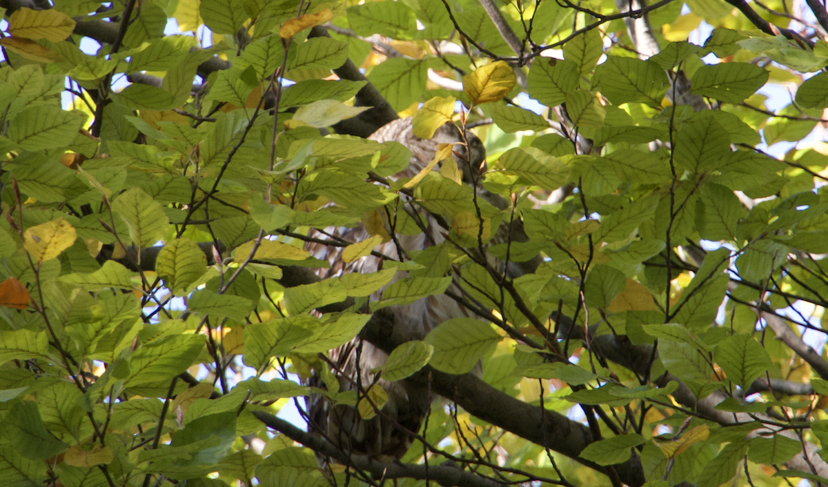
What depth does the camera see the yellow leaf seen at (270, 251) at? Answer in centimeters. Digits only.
98.9
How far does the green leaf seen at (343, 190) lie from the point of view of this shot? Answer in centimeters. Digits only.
109.8
